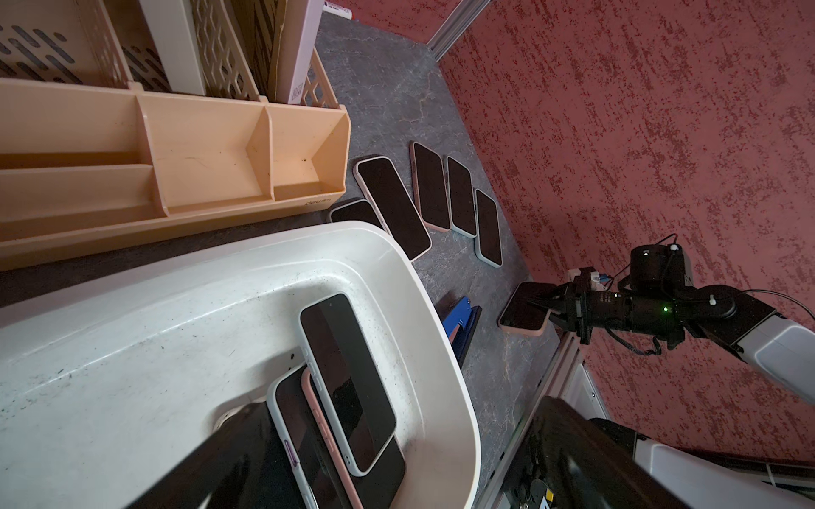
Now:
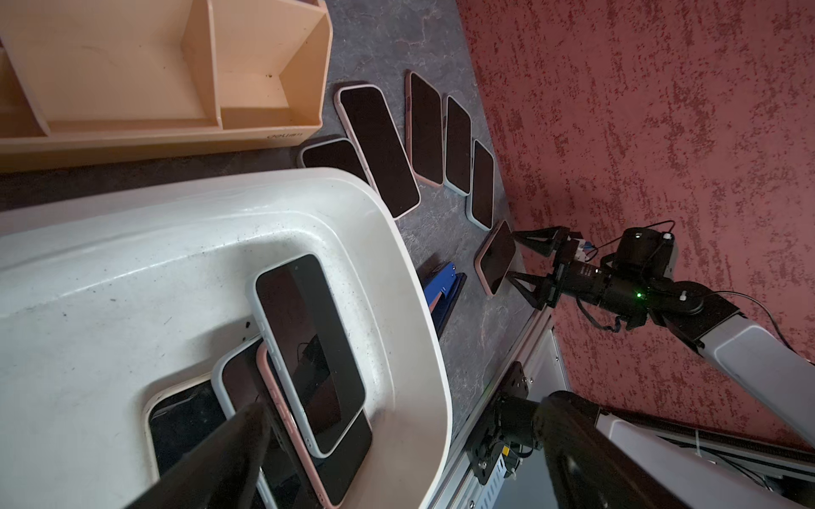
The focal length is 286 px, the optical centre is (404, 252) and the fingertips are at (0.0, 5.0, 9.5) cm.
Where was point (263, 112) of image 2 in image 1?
[301, 186]
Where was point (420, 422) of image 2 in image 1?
[449, 447]
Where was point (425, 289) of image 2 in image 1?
[443, 321]
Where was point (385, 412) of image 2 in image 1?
[416, 442]
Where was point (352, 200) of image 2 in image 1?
[372, 246]
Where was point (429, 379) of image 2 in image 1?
[453, 401]
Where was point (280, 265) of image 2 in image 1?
[318, 302]
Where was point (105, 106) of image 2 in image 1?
[199, 194]
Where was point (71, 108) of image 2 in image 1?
[180, 197]
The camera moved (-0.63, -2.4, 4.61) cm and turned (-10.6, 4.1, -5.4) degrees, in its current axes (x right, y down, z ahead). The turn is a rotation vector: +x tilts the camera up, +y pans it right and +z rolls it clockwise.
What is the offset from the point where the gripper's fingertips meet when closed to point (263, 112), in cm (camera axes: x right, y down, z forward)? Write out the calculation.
Match in image 1: (301, 186)
Lens distortion: small
Corrected for the turn = (301, 186) rotated by (10.6, -4.1, 5.4) degrees = (279, 112)
Shift in x = 279 - 263 = 16 px
Pixels from centre = 279 - 404 = -125 px
Depth = (focal length * move right - pixels from centre * move ahead) / shift = (286 * (-0.63) - (-125) * 4.61) / 16 = (-180.18 - (-576.25)) / 16 = 396.07 / 16 = 24.8 cm
Right of the camera ~ -12.3 cm
Down from the camera ~ -11.4 cm
Offset = (right, down, depth) - fingertips = (-12.3, -11.4, 24.8) - (0.0, 5.0, 9.5) = (-12.3, -16.4, 15.3) cm
Between the fingers? no
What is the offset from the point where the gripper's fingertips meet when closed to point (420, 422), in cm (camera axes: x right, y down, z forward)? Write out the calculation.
Match in image 1: (449, 447)
Lens distortion: small
Corrected for the turn = (449, 447) rotated by (10.6, -4.1, 5.4) degrees = (411, 379)
Shift in y = 379 - 422 = -43 px
Pixels from centre = 379 - 252 = 127 px
Depth = (focal length * move down - pixels from centre * move ahead) / shift = (286 * (-2.4) - 127 * 4.61) / (-43) = (-686.4 - 585.47) / (-43) = -1271.87 / (-43) = 29.6 cm
Right of the camera ~ 1.6 cm
Down from the camera ~ 16.5 cm
Offset = (right, down, depth) - fingertips = (1.6, 16.5, 29.6) - (0.0, 5.0, 9.5) = (1.6, 11.5, 20.1) cm
Between the fingers? no
